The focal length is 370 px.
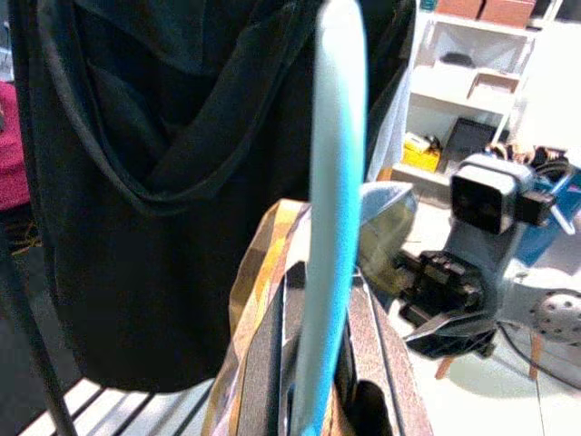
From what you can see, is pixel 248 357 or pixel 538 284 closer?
pixel 248 357

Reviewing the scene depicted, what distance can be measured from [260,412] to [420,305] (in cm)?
24.1

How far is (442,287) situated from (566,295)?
116 mm

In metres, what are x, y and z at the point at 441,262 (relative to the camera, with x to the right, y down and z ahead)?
(0.114, 0.035, 0.271)

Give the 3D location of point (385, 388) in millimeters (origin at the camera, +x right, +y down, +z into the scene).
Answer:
(17, 30, 64)

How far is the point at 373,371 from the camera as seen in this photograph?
0.217 ft

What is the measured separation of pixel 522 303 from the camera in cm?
30.2

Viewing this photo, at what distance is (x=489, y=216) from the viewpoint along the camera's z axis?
0.823 ft

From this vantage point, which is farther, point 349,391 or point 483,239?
point 483,239

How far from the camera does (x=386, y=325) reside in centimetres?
7.5

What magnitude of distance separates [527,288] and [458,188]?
0.369 ft

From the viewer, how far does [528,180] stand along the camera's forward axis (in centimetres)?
23.8

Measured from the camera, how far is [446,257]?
0.281 metres

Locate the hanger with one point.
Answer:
[330, 228]

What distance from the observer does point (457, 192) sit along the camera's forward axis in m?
0.264

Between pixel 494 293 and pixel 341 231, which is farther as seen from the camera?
pixel 494 293

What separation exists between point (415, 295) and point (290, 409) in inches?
9.32

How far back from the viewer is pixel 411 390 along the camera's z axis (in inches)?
2.53
